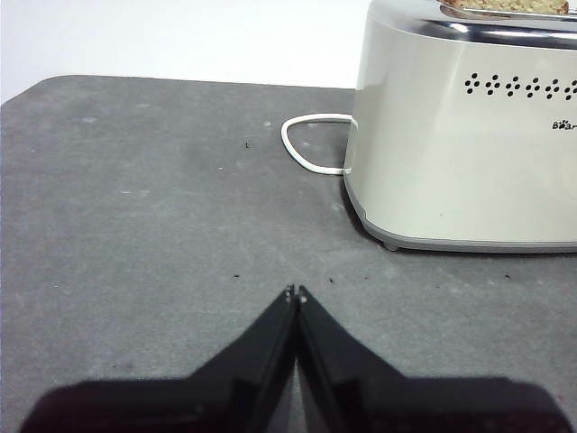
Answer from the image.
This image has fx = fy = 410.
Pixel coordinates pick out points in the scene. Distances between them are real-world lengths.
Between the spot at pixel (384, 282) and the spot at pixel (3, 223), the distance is 329 millimetres.
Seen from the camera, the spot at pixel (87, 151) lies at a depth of 479 millimetres.
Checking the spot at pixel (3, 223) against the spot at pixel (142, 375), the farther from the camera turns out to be the spot at pixel (3, 223).
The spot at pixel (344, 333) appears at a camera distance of 98 millimetres.
